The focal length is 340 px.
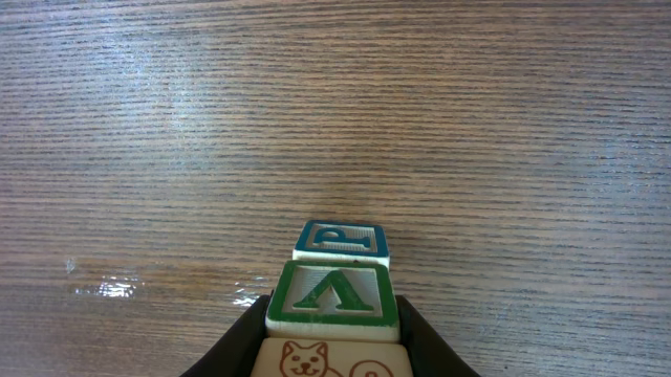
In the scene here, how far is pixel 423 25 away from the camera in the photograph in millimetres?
114

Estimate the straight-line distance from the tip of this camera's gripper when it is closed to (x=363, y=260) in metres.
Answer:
0.017

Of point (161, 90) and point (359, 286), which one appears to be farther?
point (161, 90)

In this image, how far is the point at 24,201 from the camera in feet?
0.465

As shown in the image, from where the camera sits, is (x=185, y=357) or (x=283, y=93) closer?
(x=283, y=93)

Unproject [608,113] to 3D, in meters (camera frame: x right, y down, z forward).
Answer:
(0.094, -0.025, 0.115)

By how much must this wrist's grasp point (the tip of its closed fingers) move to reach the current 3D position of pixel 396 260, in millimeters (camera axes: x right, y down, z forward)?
(25, -6, 38)

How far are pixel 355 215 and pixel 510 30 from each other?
8.2 cm

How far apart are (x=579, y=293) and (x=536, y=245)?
0.027 meters

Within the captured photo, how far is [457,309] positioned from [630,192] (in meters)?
0.075

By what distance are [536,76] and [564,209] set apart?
49 millimetres

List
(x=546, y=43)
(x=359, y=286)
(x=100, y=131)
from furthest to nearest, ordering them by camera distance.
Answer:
(x=100, y=131) > (x=546, y=43) > (x=359, y=286)

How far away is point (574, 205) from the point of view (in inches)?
4.84

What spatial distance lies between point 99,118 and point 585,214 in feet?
0.613

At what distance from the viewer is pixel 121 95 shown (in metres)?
0.128

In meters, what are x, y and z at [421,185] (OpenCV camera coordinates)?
(0.033, -0.001, 0.126)

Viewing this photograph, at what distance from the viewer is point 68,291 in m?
0.150

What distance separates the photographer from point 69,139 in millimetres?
134

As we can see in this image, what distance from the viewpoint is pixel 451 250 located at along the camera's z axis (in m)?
0.130

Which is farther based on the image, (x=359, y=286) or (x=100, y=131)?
(x=100, y=131)

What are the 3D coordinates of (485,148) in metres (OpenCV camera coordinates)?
(0.055, -0.014, 0.121)

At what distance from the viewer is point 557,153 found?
0.119 metres

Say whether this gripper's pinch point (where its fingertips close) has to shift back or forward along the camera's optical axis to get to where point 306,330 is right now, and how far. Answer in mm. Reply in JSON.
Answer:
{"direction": "back", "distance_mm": 19}

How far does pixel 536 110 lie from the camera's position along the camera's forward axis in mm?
117

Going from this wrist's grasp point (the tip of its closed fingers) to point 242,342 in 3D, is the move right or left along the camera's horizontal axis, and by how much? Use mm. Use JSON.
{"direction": "left", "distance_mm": 17}

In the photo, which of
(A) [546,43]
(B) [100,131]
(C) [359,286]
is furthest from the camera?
(B) [100,131]

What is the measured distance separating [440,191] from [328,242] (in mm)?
47
